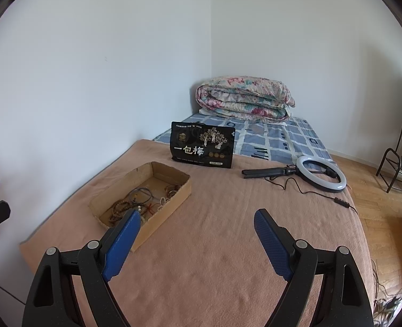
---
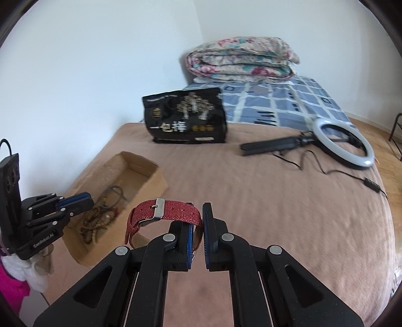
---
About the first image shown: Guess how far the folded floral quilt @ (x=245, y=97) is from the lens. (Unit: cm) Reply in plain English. The folded floral quilt @ (x=245, y=97) sits about 109.4 centimeters away.
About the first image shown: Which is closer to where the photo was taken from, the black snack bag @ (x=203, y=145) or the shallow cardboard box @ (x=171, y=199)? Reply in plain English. The shallow cardboard box is the nearer one.
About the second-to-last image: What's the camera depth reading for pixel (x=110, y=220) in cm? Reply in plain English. About 35.8 centimeters.
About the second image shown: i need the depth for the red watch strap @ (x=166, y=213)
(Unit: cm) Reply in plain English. It's 8.4 centimeters away.
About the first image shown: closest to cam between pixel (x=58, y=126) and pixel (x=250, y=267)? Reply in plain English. That would be pixel (x=250, y=267).
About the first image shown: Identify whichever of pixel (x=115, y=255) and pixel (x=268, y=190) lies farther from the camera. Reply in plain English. Pixel (x=268, y=190), I'd say.
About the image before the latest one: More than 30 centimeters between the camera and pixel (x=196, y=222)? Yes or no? yes
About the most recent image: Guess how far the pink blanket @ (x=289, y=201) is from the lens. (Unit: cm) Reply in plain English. I'd estimate 25.1 centimeters.
